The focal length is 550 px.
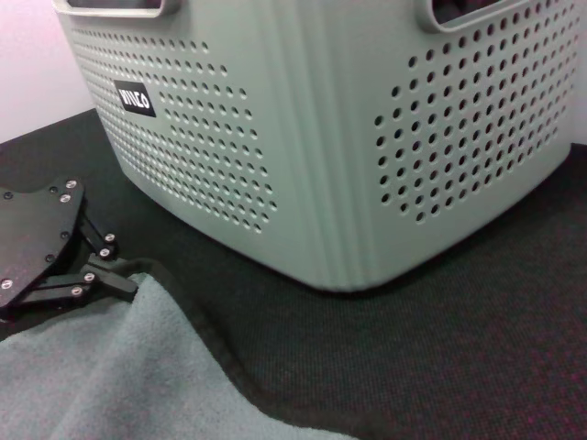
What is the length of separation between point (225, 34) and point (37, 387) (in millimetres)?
207

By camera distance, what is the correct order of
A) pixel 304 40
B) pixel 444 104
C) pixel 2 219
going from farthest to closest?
pixel 2 219 > pixel 444 104 > pixel 304 40

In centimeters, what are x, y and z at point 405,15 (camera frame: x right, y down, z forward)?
(4.5, -8.7, 23.6)

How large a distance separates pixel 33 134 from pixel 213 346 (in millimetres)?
562

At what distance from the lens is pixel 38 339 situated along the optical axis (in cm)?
32.2

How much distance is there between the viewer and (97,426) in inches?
10.01

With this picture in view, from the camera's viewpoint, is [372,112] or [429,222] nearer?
[372,112]

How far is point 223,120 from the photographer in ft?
0.95

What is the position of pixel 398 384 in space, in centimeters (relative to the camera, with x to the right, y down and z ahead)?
(4.5, 7.4, 25.5)

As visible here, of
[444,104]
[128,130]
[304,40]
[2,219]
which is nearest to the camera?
[304,40]

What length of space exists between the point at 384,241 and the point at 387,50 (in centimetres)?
10.1

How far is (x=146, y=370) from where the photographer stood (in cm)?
27.9

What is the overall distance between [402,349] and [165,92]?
193 mm

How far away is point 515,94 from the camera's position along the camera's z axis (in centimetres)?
31.2

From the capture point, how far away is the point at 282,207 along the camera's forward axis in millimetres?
293

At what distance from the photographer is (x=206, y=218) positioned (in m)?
0.37

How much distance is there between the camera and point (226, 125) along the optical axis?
290 mm

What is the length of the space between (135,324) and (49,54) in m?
0.56

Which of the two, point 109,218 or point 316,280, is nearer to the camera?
point 316,280

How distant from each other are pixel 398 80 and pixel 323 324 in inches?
5.27

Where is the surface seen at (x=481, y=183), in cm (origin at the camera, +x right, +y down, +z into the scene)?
(10.4, -2.2, 32.0)

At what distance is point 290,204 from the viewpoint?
11.29 inches

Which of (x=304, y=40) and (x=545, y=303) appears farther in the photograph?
(x=545, y=303)
